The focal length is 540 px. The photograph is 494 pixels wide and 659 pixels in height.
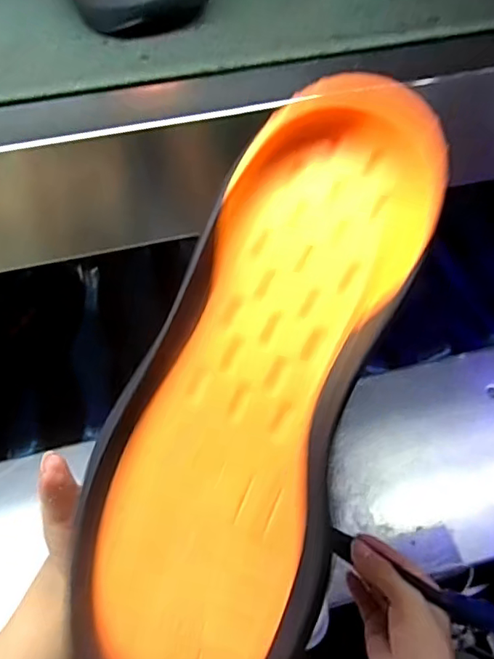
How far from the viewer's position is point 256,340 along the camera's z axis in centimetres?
25.9

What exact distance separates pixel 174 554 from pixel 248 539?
0.115 ft

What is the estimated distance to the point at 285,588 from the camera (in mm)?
242

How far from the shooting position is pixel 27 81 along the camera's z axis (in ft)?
1.106

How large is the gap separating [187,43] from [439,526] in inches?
21.12

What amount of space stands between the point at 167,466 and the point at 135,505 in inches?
0.94

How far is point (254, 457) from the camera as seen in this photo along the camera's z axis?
0.255 m

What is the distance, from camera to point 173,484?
0.256m

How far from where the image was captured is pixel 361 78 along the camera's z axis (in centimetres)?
25.0

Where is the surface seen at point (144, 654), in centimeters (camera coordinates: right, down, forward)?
(-4.6, 14.6, 23.9)

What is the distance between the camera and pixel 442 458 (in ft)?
2.152

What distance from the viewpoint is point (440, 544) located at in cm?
58.9

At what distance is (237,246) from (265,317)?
0.037m

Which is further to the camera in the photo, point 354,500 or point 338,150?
point 354,500

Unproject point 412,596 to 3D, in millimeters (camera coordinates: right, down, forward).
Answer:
(117, 191, 395)

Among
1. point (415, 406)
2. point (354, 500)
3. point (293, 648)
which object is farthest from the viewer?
point (415, 406)

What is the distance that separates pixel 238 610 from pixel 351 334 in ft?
0.443

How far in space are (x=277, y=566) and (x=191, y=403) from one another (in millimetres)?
83

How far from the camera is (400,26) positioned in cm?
38.3

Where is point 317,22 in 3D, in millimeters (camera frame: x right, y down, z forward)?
(49, -216, 384)

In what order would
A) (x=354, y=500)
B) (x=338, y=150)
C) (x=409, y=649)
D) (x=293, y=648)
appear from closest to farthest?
(x=293, y=648), (x=338, y=150), (x=409, y=649), (x=354, y=500)

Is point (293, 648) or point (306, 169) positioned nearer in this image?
point (293, 648)

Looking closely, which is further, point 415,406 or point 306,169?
point 415,406
